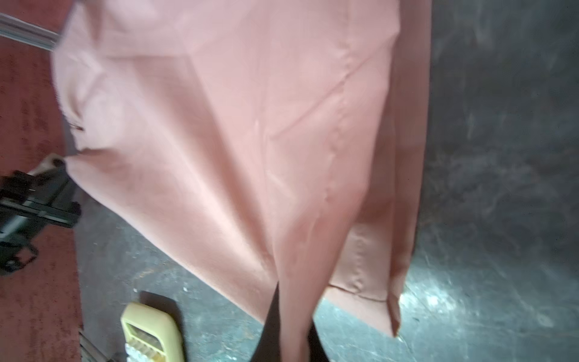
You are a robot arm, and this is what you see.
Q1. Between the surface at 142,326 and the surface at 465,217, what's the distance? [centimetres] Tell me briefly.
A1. roughly 36.1 cm

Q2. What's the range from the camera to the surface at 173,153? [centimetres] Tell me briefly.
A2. Around 18.9 cm.

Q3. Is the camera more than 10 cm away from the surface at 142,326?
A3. yep

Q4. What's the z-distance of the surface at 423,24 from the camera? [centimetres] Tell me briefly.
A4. About 11.1 cm.

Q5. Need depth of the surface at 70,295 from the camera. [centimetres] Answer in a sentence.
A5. It's roughly 53.9 cm from the lens.

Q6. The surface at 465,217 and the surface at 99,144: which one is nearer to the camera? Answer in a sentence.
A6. That would be the surface at 465,217.

